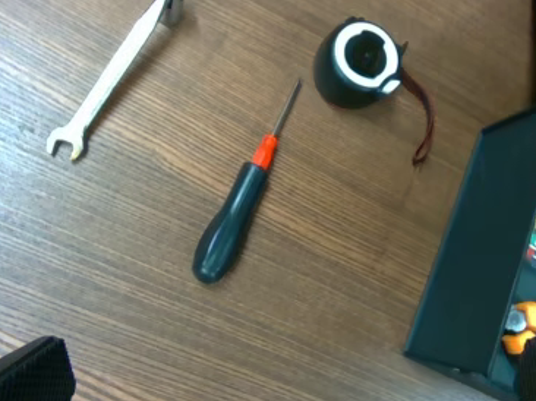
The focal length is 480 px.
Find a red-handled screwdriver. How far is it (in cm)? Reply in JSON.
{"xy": [224, 236], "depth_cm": 28.0}
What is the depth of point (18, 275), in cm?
25.8
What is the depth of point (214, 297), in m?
0.287
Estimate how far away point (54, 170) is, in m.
0.273
